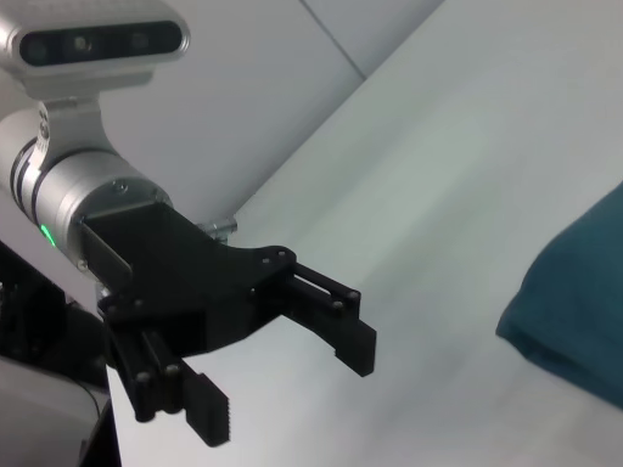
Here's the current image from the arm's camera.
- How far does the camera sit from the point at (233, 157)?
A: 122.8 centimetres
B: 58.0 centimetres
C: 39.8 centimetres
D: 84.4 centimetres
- D
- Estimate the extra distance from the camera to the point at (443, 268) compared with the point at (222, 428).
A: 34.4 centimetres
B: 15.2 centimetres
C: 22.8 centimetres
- C
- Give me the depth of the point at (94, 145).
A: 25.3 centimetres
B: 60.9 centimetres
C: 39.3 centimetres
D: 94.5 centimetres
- C
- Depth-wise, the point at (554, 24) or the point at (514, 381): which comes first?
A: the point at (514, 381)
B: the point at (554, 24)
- A
